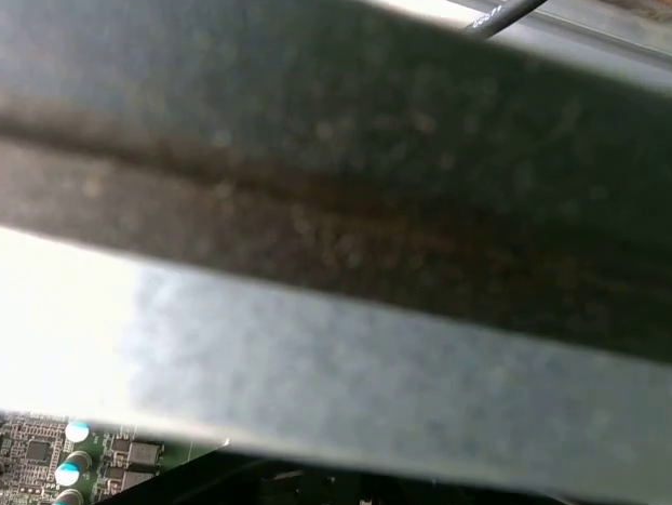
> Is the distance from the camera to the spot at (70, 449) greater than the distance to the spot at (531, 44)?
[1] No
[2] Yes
1
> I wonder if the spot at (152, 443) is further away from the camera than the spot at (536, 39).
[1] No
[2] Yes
1
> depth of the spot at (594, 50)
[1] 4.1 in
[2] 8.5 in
2
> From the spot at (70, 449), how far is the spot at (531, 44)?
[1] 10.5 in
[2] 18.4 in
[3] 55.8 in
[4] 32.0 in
1
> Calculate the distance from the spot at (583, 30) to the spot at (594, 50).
0.4 in.
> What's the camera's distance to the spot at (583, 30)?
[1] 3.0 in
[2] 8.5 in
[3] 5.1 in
2
